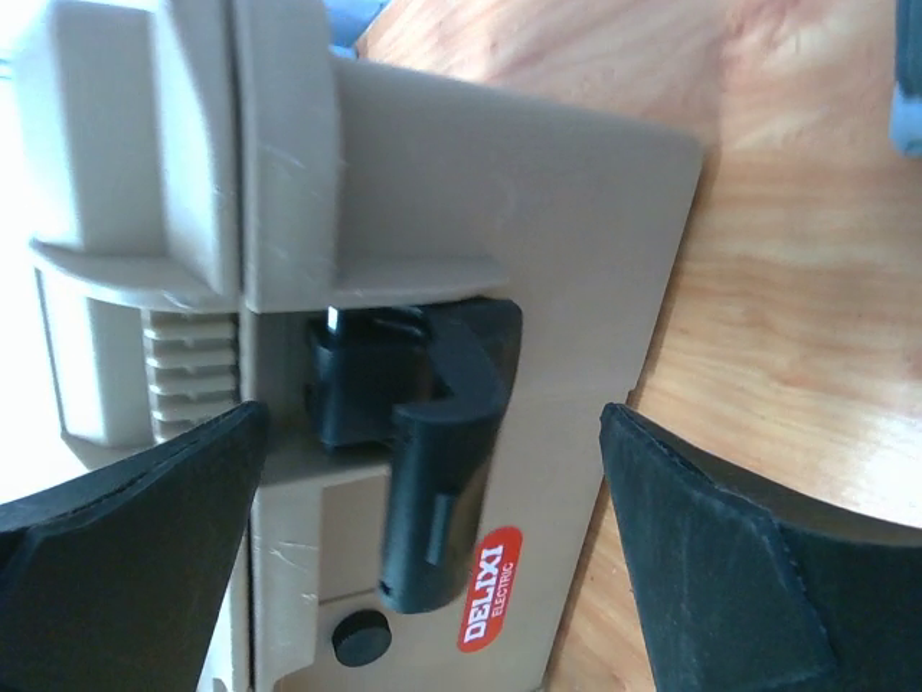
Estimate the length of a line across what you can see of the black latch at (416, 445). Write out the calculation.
Real size ≈ 7.0 cm
Edges: (414, 308), (420, 611)
Apparent size = sqrt((420 - 414)^2 + (611 - 308)^2) = 303 px
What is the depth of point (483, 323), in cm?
15.2
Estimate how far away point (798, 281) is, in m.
0.188
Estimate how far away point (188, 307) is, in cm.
12.5
